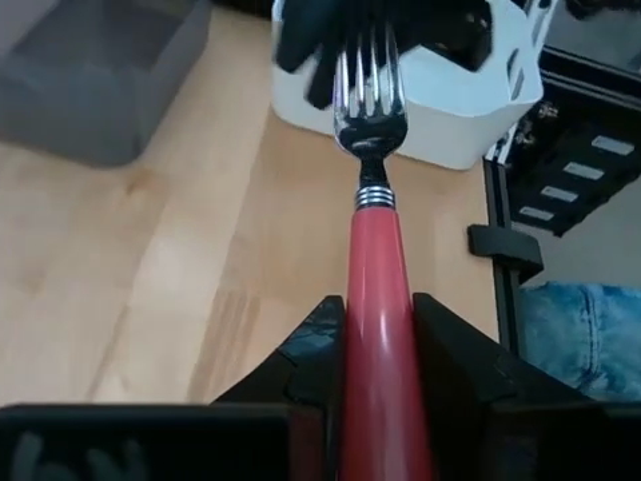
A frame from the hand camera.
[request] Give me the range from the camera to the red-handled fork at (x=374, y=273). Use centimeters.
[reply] 10
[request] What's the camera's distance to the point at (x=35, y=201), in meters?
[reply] 0.27
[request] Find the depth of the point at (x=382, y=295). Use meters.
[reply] 0.09
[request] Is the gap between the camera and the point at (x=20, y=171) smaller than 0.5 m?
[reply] Yes.
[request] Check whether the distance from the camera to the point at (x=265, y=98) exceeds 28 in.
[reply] No.
